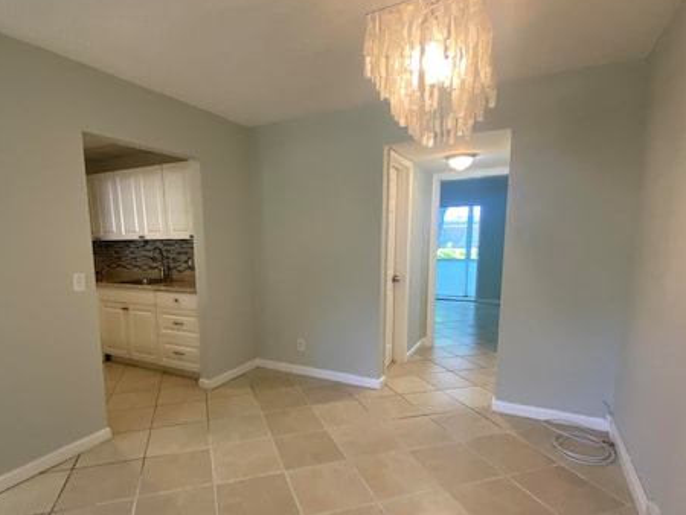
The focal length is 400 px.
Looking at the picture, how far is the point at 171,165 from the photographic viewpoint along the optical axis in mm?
3783

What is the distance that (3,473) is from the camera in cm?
192

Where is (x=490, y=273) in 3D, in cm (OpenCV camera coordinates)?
(290, 37, 828)

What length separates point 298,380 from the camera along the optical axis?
3.70 m

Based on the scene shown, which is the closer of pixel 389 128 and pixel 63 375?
pixel 63 375

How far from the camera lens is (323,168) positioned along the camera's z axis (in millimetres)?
3609

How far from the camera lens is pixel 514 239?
9.82ft

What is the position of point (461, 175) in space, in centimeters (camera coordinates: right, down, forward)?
(144, -98, 523)

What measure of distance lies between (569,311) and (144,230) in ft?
12.7

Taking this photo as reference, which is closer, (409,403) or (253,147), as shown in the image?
(409,403)

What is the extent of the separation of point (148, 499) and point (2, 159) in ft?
6.38

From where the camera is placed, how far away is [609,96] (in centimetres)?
274

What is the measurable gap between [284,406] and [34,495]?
170 cm

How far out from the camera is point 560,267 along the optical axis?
2.88m

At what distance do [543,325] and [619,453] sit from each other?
884 millimetres

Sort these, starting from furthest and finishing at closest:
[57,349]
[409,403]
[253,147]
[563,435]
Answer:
[253,147] → [409,403] → [563,435] → [57,349]

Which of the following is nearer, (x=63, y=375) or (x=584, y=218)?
(x=63, y=375)

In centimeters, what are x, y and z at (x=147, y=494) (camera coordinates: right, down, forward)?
(-106, 128, 196)

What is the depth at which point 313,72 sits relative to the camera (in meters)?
2.68

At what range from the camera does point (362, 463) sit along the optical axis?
92.0 inches

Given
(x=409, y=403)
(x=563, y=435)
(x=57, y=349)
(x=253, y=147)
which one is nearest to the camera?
(x=57, y=349)

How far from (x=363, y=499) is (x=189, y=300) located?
2.41 meters

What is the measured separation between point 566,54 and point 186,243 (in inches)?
148
